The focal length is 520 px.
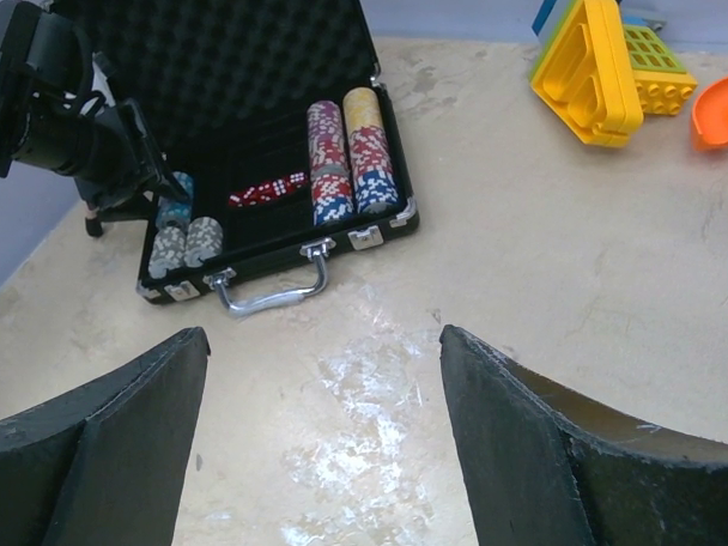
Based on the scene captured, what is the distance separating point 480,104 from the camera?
1.874ft

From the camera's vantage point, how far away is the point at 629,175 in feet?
1.53

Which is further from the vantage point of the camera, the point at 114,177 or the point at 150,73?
the point at 150,73

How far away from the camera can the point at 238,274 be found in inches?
19.98

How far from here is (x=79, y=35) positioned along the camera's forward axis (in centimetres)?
39.7

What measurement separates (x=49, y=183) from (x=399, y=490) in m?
0.67

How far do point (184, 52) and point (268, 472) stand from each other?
43.7 centimetres

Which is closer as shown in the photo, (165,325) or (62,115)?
(62,115)

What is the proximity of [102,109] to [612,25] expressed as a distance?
1.554ft

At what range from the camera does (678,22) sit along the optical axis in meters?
0.54

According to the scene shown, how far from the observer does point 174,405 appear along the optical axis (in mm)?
115

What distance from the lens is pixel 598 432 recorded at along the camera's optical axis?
0.257ft

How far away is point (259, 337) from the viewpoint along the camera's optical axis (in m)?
0.49

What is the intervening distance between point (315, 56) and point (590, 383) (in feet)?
1.40

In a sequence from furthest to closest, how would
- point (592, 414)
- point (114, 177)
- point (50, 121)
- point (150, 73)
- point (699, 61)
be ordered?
point (150, 73) → point (699, 61) → point (114, 177) → point (50, 121) → point (592, 414)

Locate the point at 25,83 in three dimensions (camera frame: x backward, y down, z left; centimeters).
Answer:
(-37.5, -14.5, 25.8)

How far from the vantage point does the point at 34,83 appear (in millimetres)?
380

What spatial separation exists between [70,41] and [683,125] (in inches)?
20.61

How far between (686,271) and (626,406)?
0.388 ft

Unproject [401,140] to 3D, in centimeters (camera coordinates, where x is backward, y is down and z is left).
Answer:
(-57.7, -14.5, -4.0)

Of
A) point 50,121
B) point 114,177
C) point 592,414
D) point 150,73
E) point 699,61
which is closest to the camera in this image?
point 592,414

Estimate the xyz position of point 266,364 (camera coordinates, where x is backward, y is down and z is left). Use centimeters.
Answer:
(-46.7, 8.3, 8.9)

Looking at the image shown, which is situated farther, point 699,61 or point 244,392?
point 699,61
